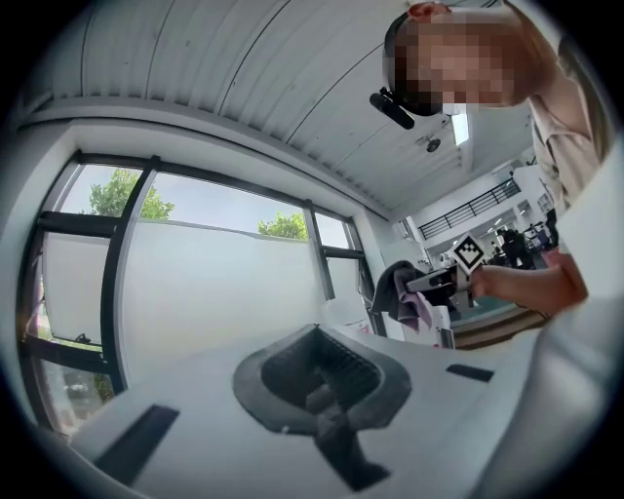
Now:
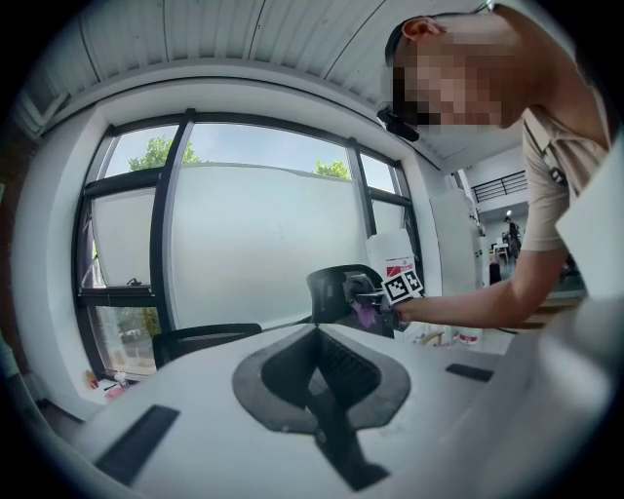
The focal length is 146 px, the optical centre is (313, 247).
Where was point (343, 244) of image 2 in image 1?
[297, 307]
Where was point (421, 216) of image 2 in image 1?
[374, 267]
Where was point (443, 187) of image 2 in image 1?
[392, 237]
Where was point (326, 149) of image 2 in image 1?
[283, 209]
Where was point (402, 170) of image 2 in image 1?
[354, 225]
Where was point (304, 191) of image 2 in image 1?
[260, 254]
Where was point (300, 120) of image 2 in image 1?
[261, 181]
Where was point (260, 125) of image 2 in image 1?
[222, 183]
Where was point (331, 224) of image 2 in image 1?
[287, 286]
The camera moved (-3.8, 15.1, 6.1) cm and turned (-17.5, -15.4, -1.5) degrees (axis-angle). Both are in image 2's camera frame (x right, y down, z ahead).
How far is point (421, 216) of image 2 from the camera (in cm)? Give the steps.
Same point in image 1: (374, 267)
Lens distortion: too large to triangulate
Depth: about 173.2 cm
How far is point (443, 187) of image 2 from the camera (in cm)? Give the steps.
Same point in image 1: (392, 237)
Lens distortion: too large to triangulate
Depth: about 206.1 cm
